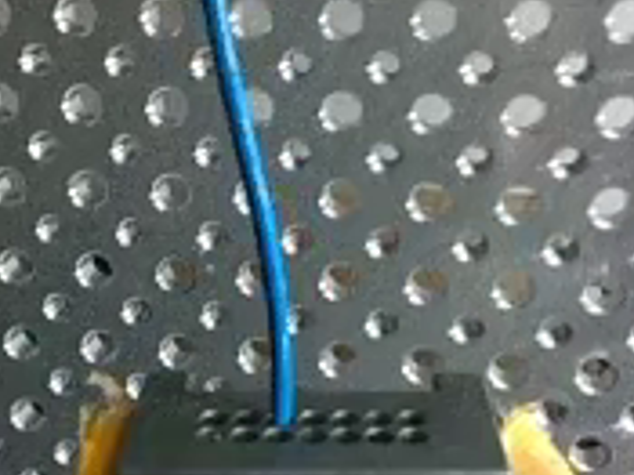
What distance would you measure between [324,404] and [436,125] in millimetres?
119

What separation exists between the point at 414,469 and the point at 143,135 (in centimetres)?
14.9

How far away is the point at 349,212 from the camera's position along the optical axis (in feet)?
0.82

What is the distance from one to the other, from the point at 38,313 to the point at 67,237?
22mm

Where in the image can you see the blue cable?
(248, 164)

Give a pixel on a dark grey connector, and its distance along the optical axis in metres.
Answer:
(313, 444), 0.128 metres

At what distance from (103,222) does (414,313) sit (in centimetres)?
7.7

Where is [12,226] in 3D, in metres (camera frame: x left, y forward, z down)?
(0.074, 0.263, -0.003)

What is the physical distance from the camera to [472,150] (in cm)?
24.6

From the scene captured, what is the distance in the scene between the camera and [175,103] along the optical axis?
0.25 metres

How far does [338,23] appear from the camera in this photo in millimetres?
240

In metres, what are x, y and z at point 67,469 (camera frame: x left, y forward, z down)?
(0.065, 0.279, 0.060)

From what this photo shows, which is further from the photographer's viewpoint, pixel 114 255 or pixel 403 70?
pixel 114 255

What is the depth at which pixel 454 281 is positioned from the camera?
9.94 inches

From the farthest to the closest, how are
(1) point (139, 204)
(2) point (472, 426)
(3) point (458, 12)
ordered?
(1) point (139, 204) > (3) point (458, 12) > (2) point (472, 426)

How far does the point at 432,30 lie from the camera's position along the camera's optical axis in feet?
0.78

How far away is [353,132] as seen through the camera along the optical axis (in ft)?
0.81

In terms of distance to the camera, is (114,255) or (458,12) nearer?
(458,12)

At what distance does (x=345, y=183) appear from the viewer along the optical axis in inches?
9.83
